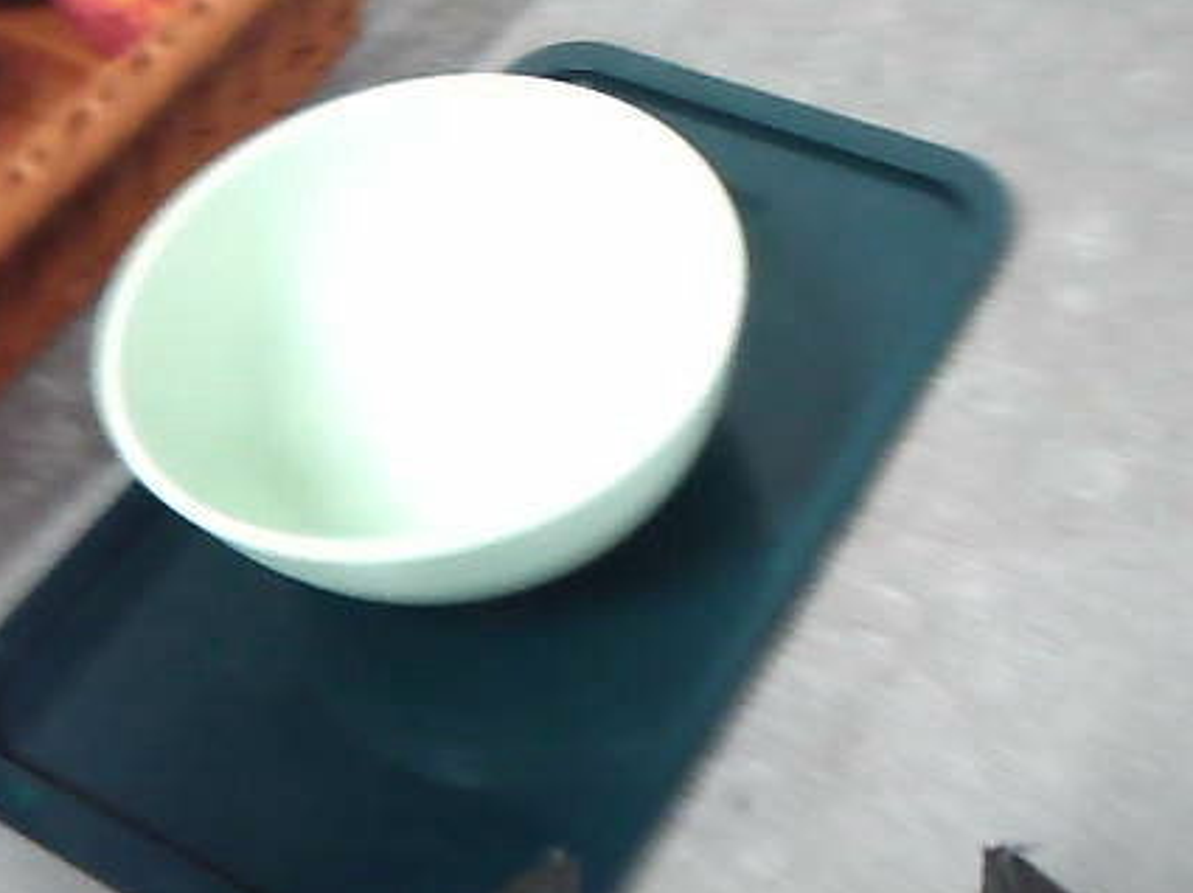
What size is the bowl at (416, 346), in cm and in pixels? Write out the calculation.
Physical size ≈ 12.7 cm
Edges: (116, 271), (722, 392)
Size in the image = √((722 - 116)² + (392 - 271)²) = 618 px
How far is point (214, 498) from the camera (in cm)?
25.6
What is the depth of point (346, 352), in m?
0.304
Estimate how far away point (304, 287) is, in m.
0.294
